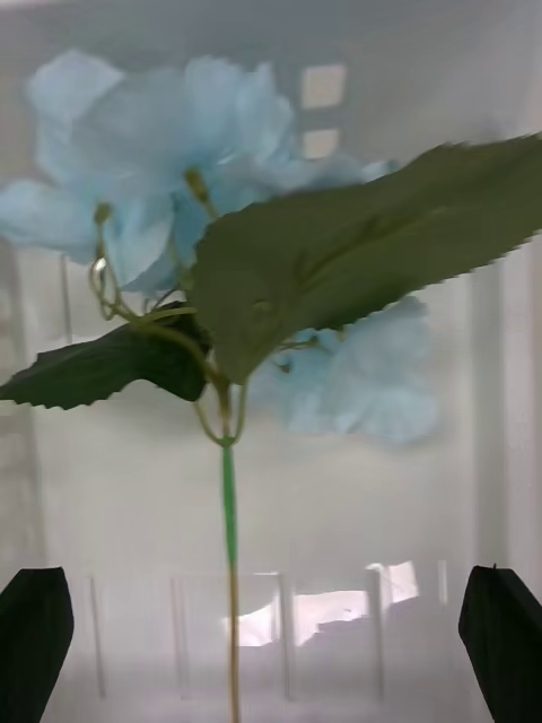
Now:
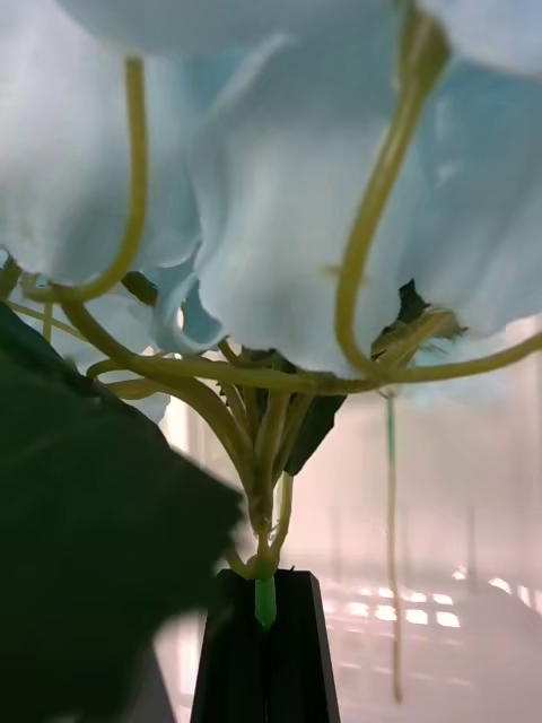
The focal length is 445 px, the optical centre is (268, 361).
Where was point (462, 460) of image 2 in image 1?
[365, 514]
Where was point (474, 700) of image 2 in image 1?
out of view
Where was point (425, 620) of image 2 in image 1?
out of view
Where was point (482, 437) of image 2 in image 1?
[394, 479]
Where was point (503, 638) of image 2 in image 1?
out of view
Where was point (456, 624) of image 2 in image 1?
out of view
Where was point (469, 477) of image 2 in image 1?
[374, 538]
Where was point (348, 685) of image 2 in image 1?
out of view
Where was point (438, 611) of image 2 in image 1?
out of view
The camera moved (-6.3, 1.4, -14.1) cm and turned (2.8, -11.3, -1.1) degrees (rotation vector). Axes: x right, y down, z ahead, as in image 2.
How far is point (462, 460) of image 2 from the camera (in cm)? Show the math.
In image 1: (365, 514)
Lens distortion: small
Without the rotation = (365, 514) rotated by (-2.8, 11.3, 1.1) degrees = (462, 553)
Disparity in y = 553 - 460 = 93 px
Pixels from centre = 553 - 361 = 192 px
Depth = (focal length · move down - pixels from centre · move ahead) / disparity = (445 · 1.4 - 192 · (-14.1)) / 93 = (623 - (-2707.2)) / 93 = 3330.2 / 93 = 35.8 cm
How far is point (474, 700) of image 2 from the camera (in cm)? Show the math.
In image 1: out of view, so can't triangulate
Estimated depth ≈ 36.1 cm
